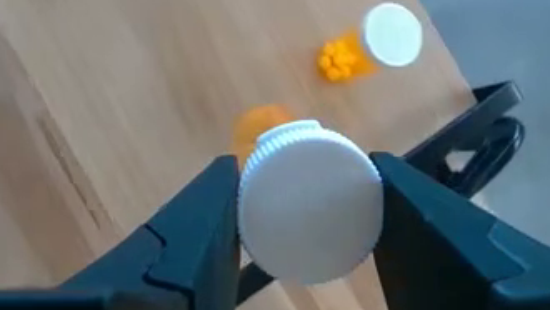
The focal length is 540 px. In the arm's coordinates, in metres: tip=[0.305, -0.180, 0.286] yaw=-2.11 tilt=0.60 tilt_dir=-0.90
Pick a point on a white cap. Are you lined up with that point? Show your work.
White cap: at (309, 202)
Where the gripper would land if lowered straight down: (310, 176)
Error right in the image ~ -0.005 m
Error up in the image ~ -0.005 m
Image right, in the arm's axes = (cos(yaw), sin(yaw)) = (cos(-2.11), sin(-2.11)) = (-0.513, -0.858)
Image up, in the arm's axes = (-sin(yaw), cos(yaw)) = (0.858, -0.513)
Move = error right * image right + error up * image up = -0.005 * (-0.513, -0.858) + (-0.005) * (0.858, -0.513) = (-0.002, 0.007) m
Goal = tip + move = (0.305, -0.180) + (-0.002, 0.007) = (0.303, -0.173) m
Length of the move = sqrt((-0.002)**2 + 0.007**2) = 0.007 m
Lined up (within 0.02 m)? 0.007 < 0.02, so yes
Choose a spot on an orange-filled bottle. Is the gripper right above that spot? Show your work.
Orange-filled bottle: at (369, 44)
Where the gripper would land if lowered straight down: (310, 176)
Error right in the image ~ 0.056 m
Error up in the image ~ 0.054 m
Image right, in the arm's axes = (cos(yaw), sin(yaw)) = (cos(-2.11), sin(-2.11)) = (-0.513, -0.858)
Image up, in the arm's axes = (-sin(yaw), cos(yaw)) = (0.858, -0.513)
Move = error right * image right + error up * image up = 0.056 * (-0.513, -0.858) + 0.054 * (0.858, -0.513) = (0.018, -0.076) m
Goal = tip + move = (0.305, -0.180) + (0.018, -0.076) = (0.323, -0.256) m
Length of the move = sqrt(0.018**2 + (-0.076)**2) = 0.078 m
Lined up (within 0.02 m)? 0.078 >= 0.02, so no
